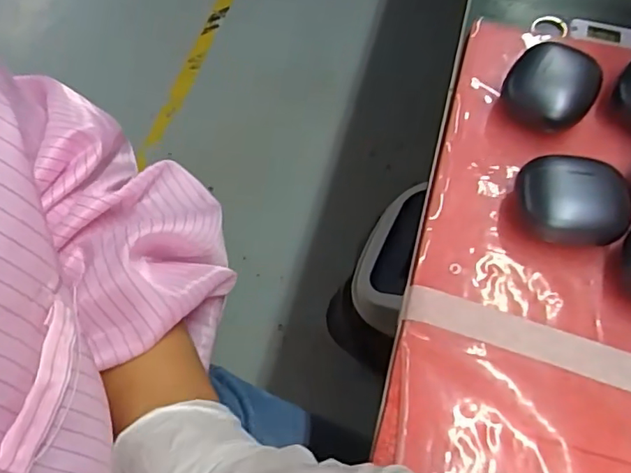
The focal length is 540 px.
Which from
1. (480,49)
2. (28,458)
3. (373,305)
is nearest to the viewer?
(28,458)

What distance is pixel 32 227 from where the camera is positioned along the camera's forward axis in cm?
14.2

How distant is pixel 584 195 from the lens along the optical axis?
0.923 feet

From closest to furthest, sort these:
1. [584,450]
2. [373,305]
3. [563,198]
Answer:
1. [584,450]
2. [563,198]
3. [373,305]

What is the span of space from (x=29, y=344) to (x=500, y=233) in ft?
0.775

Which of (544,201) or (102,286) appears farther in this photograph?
(544,201)

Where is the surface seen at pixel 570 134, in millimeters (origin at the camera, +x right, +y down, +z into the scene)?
(153, -61, 327)

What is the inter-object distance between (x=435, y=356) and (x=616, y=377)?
86mm

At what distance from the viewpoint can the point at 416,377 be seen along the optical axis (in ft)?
0.882

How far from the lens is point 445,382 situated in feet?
0.874

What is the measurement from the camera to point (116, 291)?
218 millimetres

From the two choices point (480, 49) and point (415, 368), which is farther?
point (480, 49)

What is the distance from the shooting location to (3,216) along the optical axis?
0.446 feet

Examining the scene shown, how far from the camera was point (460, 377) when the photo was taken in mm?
267

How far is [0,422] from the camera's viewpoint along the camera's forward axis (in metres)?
0.136

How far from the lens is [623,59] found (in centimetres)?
34.2

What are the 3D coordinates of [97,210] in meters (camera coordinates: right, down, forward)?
(-0.098, -0.012, 0.245)

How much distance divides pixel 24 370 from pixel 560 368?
233 mm

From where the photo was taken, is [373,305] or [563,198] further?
[373,305]

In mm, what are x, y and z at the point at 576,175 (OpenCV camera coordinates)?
(136, -32, 283)

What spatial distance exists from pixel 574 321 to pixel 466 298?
5.4 cm

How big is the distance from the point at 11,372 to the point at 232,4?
1.534m
